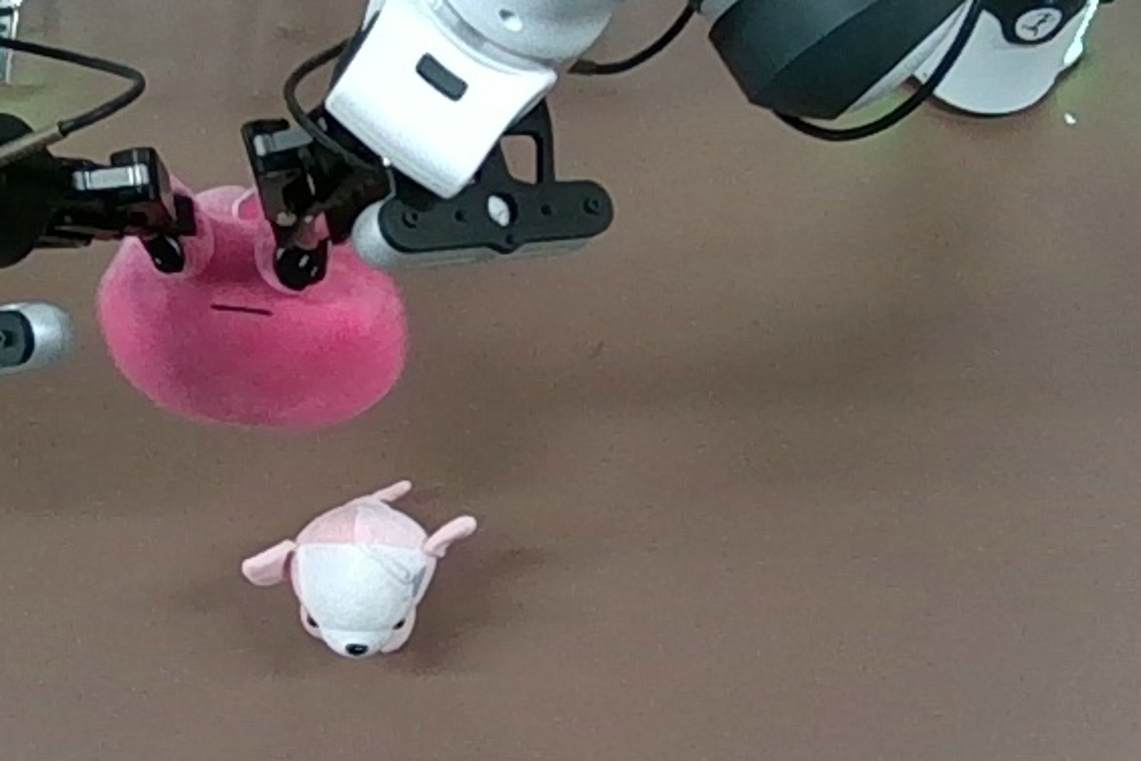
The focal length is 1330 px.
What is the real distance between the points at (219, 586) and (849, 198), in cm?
68.5
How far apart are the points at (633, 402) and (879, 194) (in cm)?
32.5
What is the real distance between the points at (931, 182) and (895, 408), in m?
0.243
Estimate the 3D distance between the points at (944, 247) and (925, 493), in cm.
24.8
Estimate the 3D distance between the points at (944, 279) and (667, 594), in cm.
40.5
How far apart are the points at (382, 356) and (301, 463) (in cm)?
35.9
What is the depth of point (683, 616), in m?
1.107
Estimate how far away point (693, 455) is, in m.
1.158
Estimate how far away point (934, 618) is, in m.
1.100
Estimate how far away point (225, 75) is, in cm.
130.4
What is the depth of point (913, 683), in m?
1.081
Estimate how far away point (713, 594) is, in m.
1.112
